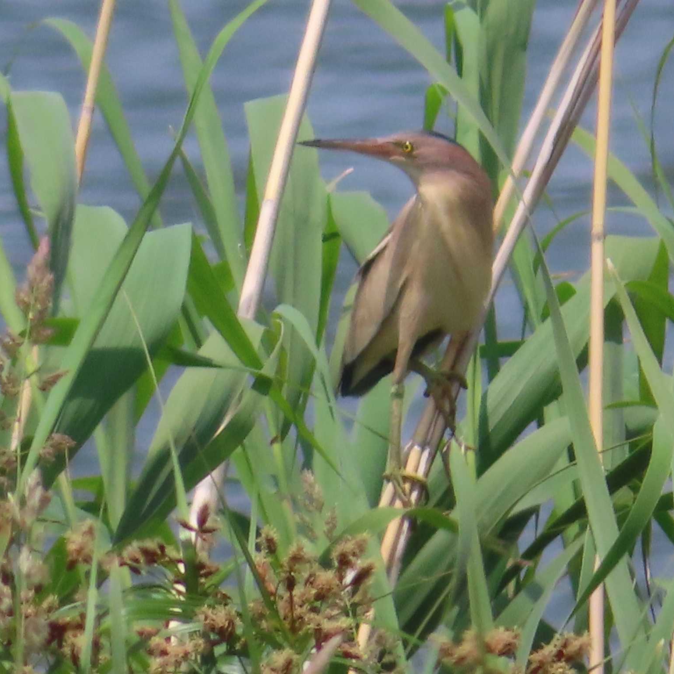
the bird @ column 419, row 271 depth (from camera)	149cm.
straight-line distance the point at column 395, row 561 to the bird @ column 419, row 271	29cm.
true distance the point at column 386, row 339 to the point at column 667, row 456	44cm.
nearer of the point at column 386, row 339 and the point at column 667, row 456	The point at column 667, row 456.
